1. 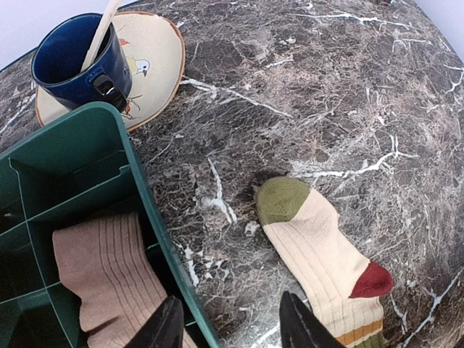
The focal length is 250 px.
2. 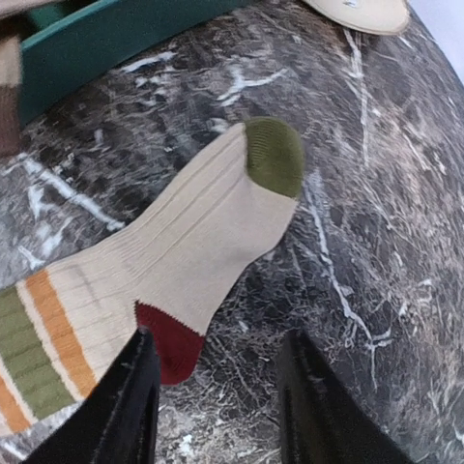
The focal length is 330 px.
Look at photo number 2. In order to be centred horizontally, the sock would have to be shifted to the right.
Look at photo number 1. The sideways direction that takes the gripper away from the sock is right.
